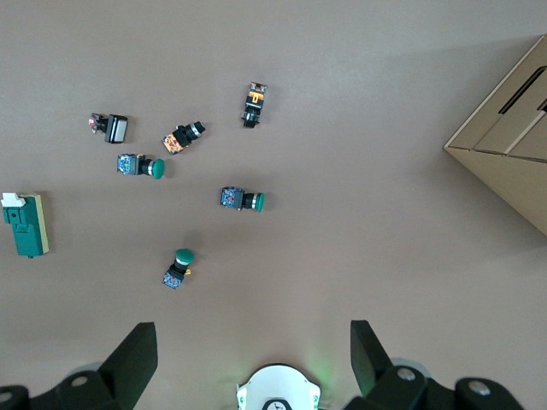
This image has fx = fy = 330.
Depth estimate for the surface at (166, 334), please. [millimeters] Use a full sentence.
The z-distance from the camera to the surface at (166, 334) is 724 mm.
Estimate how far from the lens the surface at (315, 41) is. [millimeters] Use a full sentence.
Looking through the camera, the surface at (315, 41) is about 571 mm away.
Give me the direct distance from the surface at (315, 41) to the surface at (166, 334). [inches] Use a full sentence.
The distance from the surface at (315, 41) to the surface at (166, 334) is 26.2 in.
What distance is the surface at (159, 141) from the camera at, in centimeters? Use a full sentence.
The surface at (159, 141) has a depth from the camera of 61.9 cm.
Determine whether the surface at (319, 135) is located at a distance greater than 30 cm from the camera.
yep
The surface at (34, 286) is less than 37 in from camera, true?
yep
